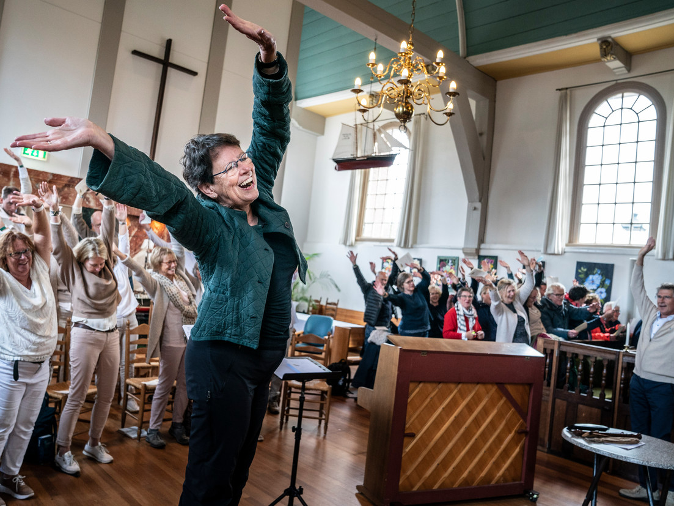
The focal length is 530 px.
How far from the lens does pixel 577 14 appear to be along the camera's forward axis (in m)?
8.05

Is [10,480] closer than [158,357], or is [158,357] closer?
[10,480]

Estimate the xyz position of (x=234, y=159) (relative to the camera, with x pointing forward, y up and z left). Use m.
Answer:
(1.30, 0.23, 0.25)

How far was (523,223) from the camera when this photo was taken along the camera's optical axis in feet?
31.4

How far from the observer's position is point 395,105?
18.3ft

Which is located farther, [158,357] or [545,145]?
[545,145]

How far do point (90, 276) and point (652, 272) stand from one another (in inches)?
307

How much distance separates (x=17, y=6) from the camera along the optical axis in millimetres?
6145

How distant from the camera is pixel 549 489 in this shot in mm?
3967

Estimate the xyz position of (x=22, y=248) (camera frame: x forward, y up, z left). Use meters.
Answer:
(2.74, 0.03, 1.65)

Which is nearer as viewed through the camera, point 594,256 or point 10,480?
point 10,480

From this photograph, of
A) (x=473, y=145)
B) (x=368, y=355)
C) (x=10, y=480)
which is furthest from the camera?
(x=473, y=145)

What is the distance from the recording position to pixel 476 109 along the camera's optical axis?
405 inches

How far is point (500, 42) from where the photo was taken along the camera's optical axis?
29.6 ft

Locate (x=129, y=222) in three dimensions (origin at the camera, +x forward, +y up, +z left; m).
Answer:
(7.37, 0.43, 2.93)

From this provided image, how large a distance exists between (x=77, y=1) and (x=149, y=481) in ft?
19.7

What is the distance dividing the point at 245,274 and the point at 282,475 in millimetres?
2791

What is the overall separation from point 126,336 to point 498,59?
7.71 meters

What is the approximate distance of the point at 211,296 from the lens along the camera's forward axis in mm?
1260

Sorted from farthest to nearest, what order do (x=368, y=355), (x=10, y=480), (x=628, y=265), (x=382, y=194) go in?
(x=382, y=194)
(x=628, y=265)
(x=368, y=355)
(x=10, y=480)

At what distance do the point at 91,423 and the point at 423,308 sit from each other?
12.6 feet

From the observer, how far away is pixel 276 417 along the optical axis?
5156mm

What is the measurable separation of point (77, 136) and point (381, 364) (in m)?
2.71
